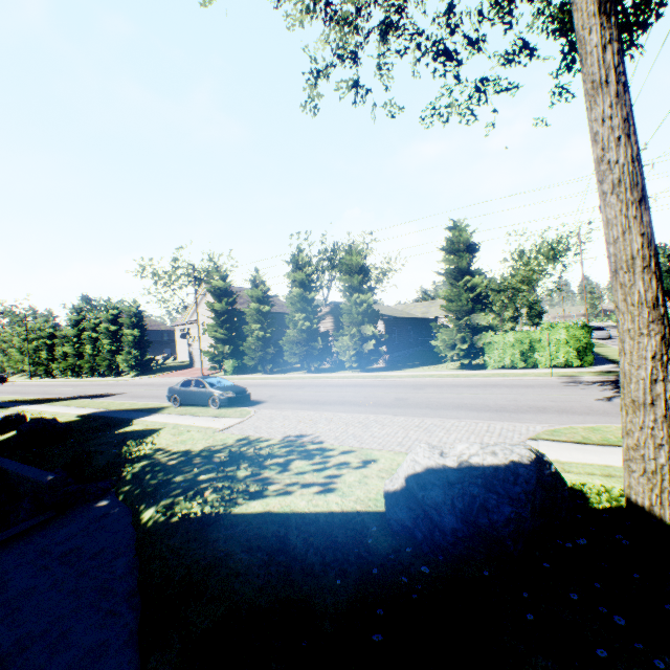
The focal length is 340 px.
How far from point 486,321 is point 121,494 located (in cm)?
2144

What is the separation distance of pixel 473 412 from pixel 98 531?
450 inches

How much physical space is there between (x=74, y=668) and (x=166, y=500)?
3.22 m

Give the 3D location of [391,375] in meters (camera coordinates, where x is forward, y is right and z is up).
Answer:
(23.98, 4.01, -2.89)

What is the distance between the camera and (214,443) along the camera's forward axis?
11.3m

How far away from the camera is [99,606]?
5324mm

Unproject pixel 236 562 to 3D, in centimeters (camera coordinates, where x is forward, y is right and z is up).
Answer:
(511, -151, -347)

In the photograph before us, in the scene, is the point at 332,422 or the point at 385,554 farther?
the point at 332,422

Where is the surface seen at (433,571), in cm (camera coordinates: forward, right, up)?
(449, 133, -316)

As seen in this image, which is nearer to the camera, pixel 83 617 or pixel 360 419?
pixel 83 617

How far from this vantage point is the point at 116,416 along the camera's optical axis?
17.4 meters

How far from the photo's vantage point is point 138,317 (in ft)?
151

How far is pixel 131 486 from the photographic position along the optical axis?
901cm

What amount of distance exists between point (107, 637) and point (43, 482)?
5.42 meters

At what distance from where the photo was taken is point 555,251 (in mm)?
66250

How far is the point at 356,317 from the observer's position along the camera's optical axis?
27766 mm

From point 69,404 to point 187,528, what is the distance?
23196mm

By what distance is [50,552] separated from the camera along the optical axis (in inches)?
272

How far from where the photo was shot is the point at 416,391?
1761 cm

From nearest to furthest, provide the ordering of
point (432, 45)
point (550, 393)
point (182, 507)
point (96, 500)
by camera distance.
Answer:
point (182, 507), point (96, 500), point (432, 45), point (550, 393)

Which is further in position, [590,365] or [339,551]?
[590,365]

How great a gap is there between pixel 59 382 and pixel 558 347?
198ft

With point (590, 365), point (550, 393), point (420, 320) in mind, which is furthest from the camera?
point (420, 320)
